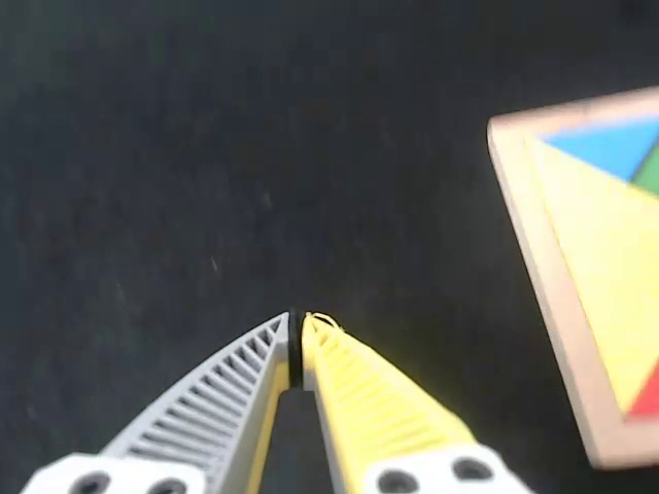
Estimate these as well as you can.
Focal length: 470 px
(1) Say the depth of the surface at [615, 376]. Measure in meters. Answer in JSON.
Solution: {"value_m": 0.140}
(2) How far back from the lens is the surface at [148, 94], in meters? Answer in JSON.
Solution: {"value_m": 0.202}
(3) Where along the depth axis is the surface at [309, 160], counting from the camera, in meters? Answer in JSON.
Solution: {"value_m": 0.180}
